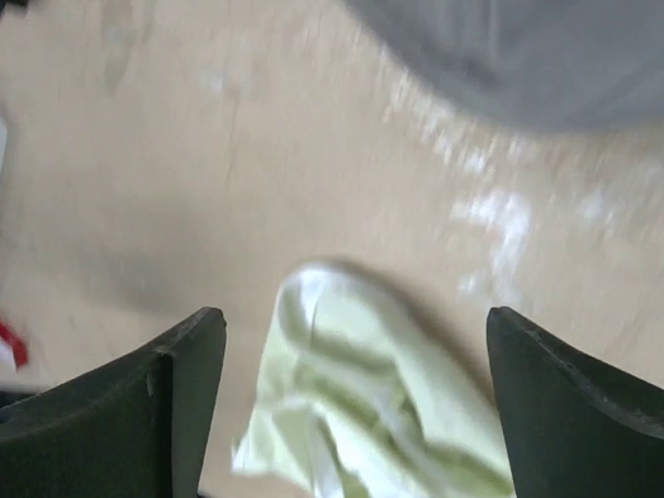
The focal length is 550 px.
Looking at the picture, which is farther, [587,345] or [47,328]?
[47,328]

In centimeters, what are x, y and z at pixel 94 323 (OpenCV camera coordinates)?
(-20.5, 6.5, 48.6)

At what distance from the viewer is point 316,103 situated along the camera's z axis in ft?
0.815

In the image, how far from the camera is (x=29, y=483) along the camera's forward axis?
0.063m

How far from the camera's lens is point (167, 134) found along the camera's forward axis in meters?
0.318

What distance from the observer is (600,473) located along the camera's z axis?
7.7 cm

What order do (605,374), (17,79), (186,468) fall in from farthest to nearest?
(17,79) → (186,468) → (605,374)

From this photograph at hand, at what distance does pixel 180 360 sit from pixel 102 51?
266 millimetres

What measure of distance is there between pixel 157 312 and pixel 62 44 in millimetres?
188

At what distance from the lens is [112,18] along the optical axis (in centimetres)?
30.3

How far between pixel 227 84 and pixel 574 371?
0.749ft

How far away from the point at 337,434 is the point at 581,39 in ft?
0.713

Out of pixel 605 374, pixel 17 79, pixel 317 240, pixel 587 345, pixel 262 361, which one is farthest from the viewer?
pixel 17 79

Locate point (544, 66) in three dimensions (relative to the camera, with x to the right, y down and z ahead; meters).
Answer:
(0.073, -0.063, 0.186)

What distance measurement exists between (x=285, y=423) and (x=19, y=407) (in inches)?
9.37

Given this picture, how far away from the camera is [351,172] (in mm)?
254

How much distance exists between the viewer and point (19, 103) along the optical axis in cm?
39.7

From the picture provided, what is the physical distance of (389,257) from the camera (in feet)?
0.862

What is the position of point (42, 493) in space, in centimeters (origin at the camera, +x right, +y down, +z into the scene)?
(-3.4, 2.9, 6.5)

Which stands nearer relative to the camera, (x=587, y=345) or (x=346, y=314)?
(x=587, y=345)

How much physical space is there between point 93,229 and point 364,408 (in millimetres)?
251

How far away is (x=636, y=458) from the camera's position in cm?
6.6
